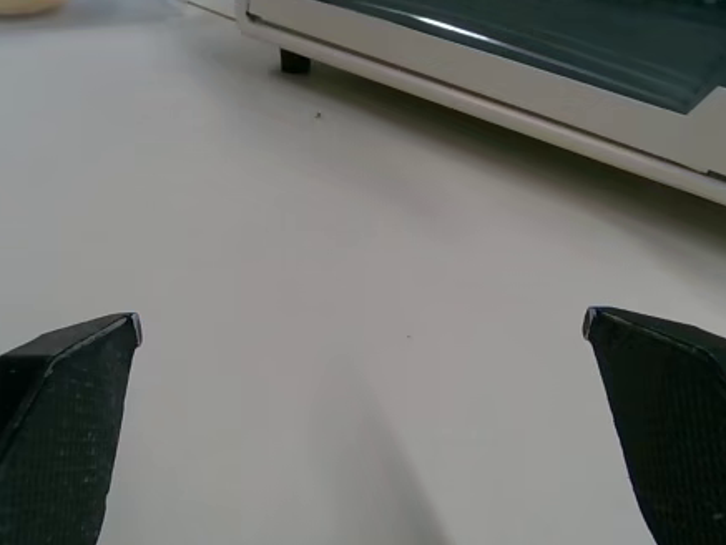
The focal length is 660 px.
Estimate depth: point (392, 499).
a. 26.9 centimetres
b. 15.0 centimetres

b.

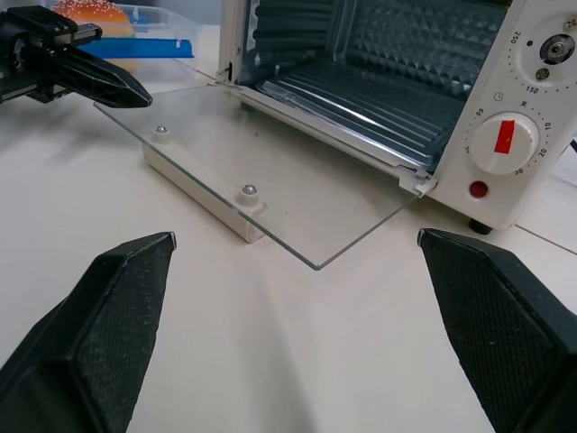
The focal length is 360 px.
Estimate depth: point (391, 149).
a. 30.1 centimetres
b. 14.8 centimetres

a.

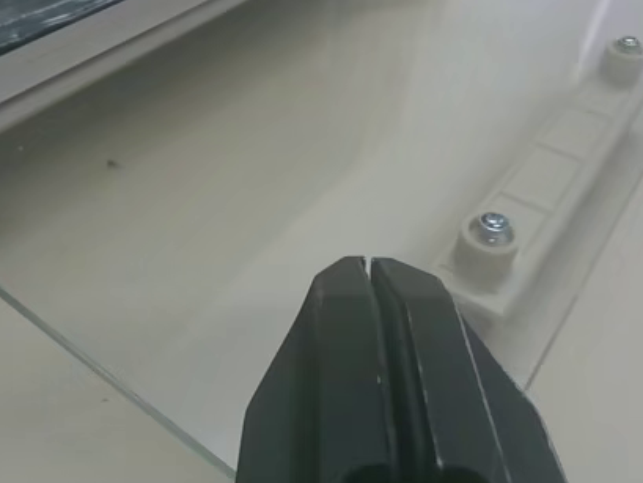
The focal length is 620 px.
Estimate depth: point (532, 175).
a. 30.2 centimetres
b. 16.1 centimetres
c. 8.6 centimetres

b.

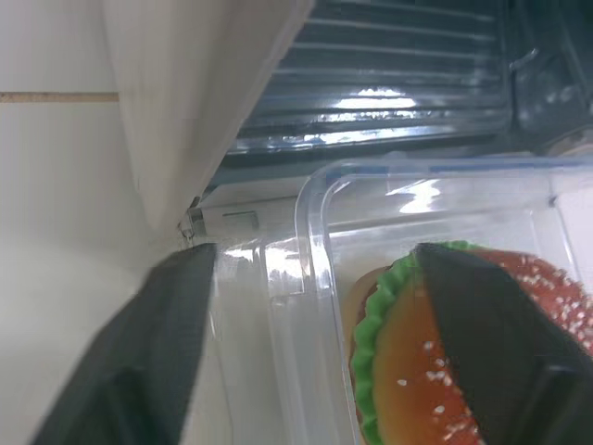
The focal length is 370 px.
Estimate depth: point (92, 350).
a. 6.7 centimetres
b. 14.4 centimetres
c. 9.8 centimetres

a.

